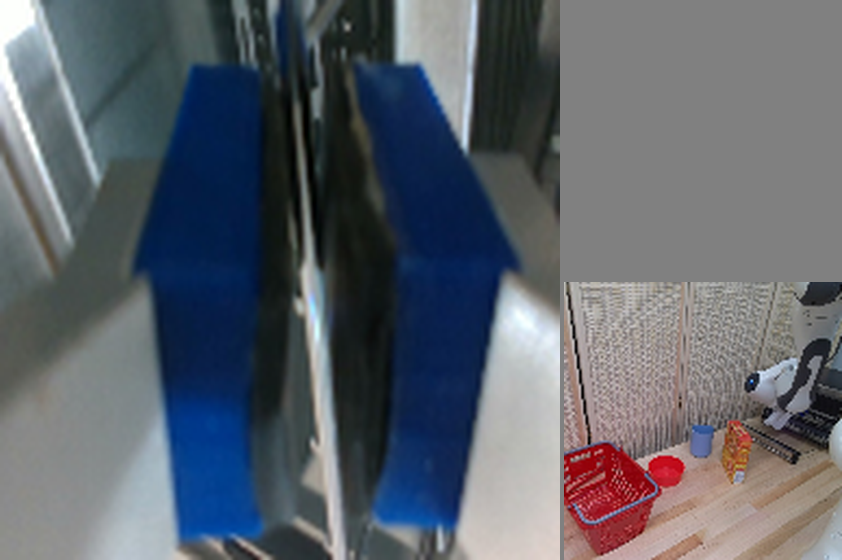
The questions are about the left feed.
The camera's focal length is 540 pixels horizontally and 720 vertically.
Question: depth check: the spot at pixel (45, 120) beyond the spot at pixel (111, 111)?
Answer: no

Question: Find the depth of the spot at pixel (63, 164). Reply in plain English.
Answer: Along the camera's viewing axis, the spot at pixel (63, 164) is 5.1 inches out.

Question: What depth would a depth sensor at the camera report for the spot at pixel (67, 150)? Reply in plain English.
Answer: From the viewpoint of this photo, the spot at pixel (67, 150) is 5.1 inches away.

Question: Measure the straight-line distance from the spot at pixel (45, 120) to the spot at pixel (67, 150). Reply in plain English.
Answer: Going straight from the spot at pixel (45, 120) to the spot at pixel (67, 150) covers 0.3 inches.

